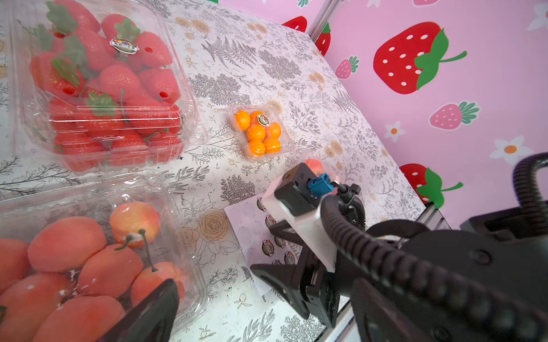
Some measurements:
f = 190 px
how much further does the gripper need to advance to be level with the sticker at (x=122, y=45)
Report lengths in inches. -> 7.7 inches
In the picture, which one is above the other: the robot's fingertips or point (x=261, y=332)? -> the robot's fingertips
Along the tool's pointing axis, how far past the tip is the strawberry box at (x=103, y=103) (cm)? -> 13.8 centimetres
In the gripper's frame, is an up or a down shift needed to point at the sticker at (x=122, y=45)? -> up
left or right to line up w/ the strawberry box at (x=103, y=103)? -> left
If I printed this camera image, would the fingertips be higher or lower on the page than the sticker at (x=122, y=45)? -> lower
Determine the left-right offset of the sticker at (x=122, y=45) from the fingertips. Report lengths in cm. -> left by 16.4 centimetres
